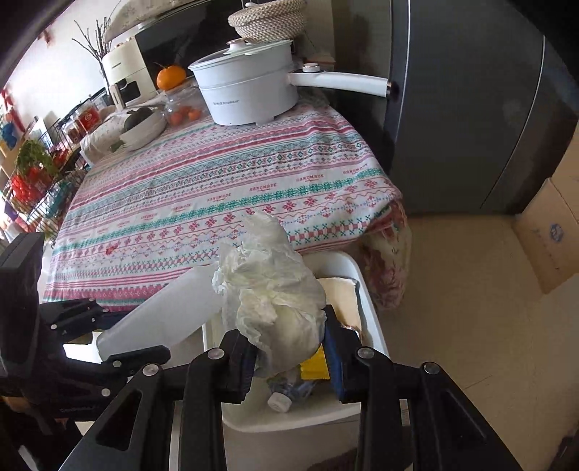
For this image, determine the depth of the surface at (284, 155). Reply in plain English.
The camera is 35.5 cm from the surface at (284, 155).

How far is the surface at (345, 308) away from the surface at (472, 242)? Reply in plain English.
approx 60.1 cm

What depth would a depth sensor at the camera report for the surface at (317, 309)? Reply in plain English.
Somewhere near 10.6 cm.

